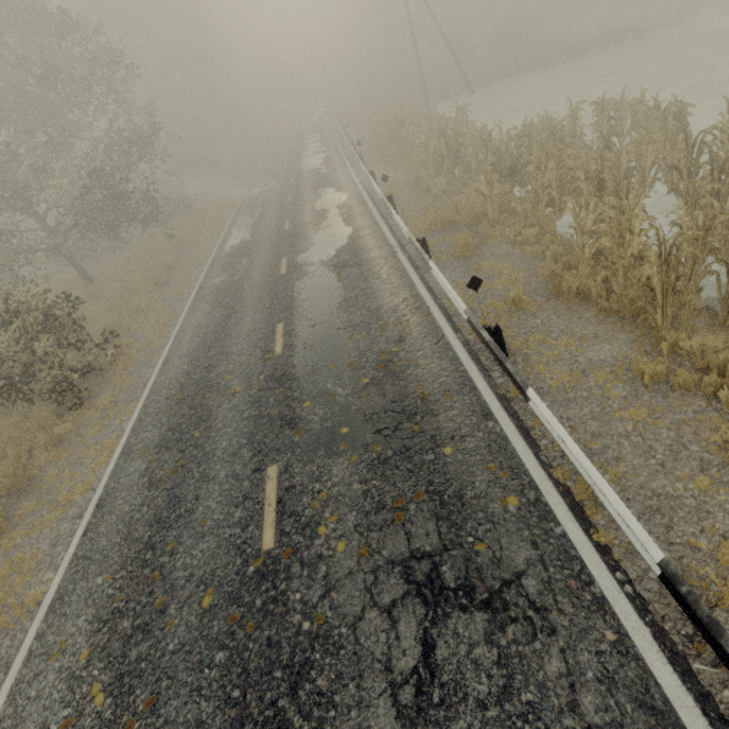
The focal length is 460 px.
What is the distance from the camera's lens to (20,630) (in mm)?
7270

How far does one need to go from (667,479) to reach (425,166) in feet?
60.1

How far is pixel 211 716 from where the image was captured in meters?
5.00

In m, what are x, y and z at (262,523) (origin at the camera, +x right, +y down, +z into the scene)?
(-1.42, 2.21, 6.78)

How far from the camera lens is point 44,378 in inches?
560

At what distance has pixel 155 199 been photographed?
20621mm

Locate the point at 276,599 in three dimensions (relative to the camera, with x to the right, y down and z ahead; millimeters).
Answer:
(-1022, 2758, 5741)

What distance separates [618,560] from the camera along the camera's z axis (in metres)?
4.84

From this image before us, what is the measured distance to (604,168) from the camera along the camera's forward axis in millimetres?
10246

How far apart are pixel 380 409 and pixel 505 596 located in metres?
3.62

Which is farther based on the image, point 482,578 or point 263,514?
point 263,514

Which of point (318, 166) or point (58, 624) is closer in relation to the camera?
point (58, 624)

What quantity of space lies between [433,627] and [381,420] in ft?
10.8

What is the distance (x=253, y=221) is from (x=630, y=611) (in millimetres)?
22087

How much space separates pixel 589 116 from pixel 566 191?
38.3 ft

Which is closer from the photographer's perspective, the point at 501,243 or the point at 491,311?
the point at 491,311

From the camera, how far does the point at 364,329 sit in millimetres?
10184

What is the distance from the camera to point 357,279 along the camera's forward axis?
41.2ft

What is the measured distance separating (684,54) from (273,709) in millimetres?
32695

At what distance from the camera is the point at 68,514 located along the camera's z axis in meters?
9.17

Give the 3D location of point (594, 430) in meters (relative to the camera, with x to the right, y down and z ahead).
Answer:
(3.15, 0.89, 6.24)

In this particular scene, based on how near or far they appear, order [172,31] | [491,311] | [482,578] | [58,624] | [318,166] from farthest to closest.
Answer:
[172,31]
[318,166]
[491,311]
[58,624]
[482,578]

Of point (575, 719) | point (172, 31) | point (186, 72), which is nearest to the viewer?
point (575, 719)
